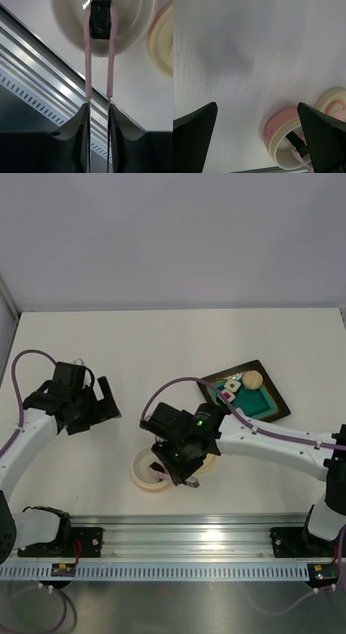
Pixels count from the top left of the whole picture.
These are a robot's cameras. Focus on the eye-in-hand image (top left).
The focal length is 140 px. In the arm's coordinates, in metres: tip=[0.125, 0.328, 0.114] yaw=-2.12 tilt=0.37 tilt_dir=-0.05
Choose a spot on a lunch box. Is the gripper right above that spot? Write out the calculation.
Lunch box: at (136, 36)
Spot straight below the gripper: (111, 67)
Gap right in the picture ≈ 0.033 m
Gap up in the picture ≈ 0.060 m
Picture right, in the arm's axes = (cos(yaw), sin(yaw)) = (cos(-2.12), sin(-2.12)) = (-0.522, -0.853)
Picture up, in the arm's axes = (-sin(yaw), cos(yaw)) = (0.853, -0.522)
Move = gap right × picture right + gap up × picture up = 0.033 × (-0.522, -0.853) + 0.060 × (0.853, -0.522) = (0.034, -0.059) m
Goal = tip + move = (0.125, 0.328) + (0.034, -0.059) = (0.159, 0.269) m
Length of the move = √(0.034² + (-0.059)²) = 0.068 m
Lined up (within 0.02 m)? 0.068 ≥ 0.02, so no
